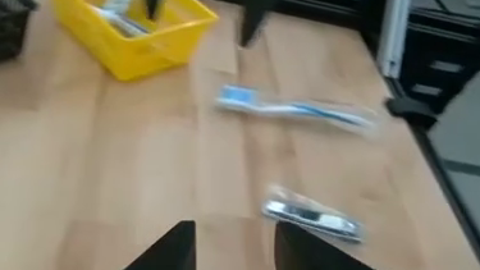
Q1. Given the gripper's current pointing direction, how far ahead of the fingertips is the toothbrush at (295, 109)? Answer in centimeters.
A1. 31.4 centimeters

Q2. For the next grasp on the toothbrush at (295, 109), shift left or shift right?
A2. right

